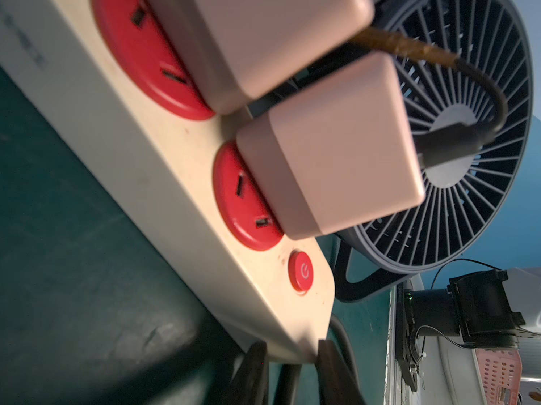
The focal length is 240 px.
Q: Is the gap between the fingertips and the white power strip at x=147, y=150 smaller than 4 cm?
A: Nope.
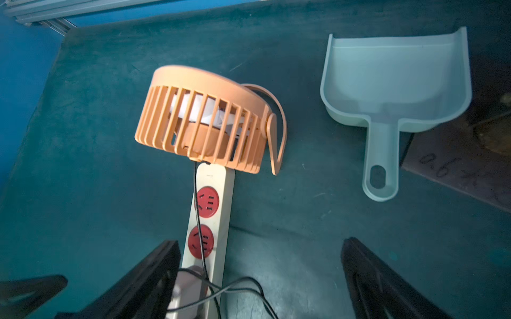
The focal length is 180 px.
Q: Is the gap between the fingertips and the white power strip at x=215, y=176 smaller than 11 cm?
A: Nope.
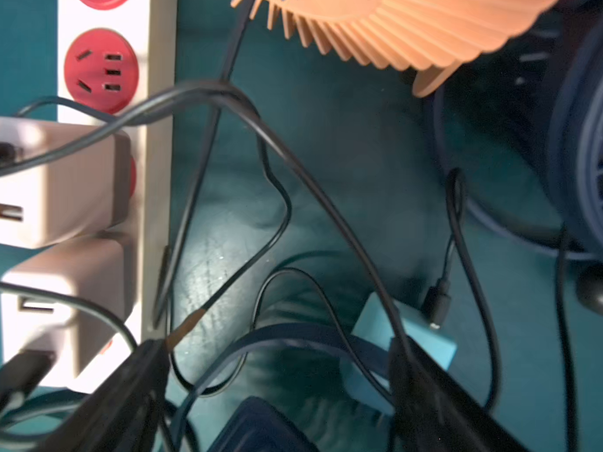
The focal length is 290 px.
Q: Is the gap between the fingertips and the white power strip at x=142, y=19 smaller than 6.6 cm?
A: Nope.
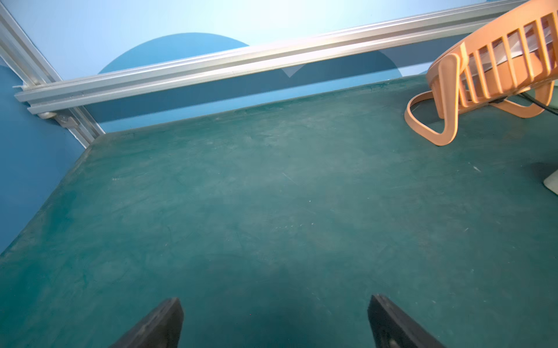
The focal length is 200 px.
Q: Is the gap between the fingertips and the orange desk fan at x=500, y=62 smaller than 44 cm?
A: Yep.
